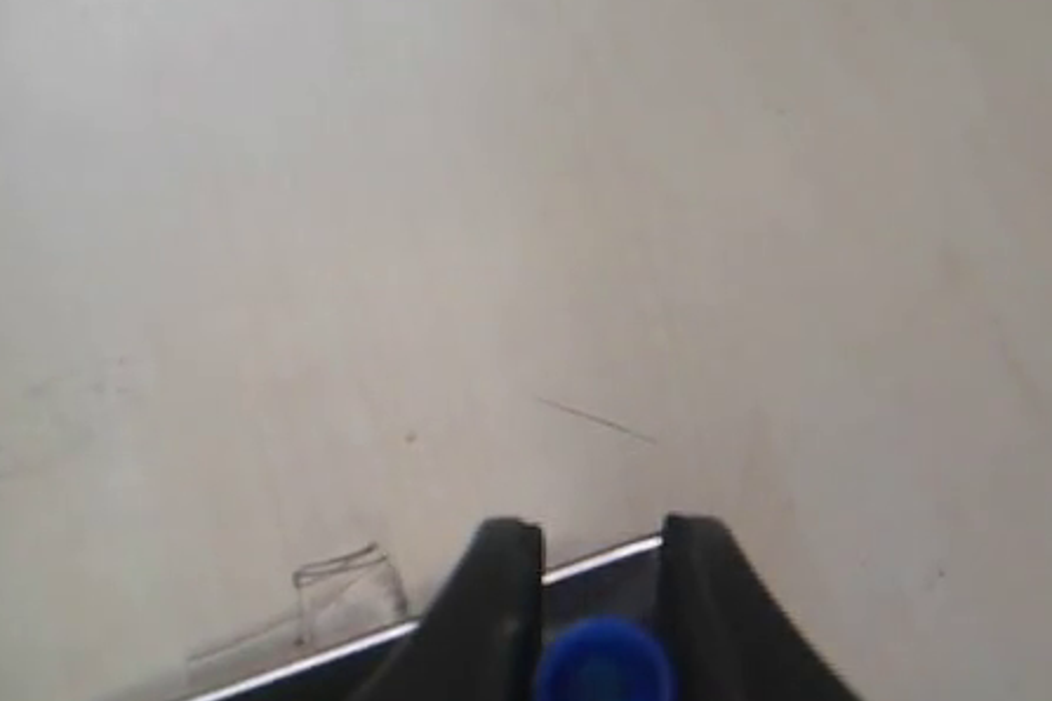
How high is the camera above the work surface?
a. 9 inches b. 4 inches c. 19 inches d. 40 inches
a
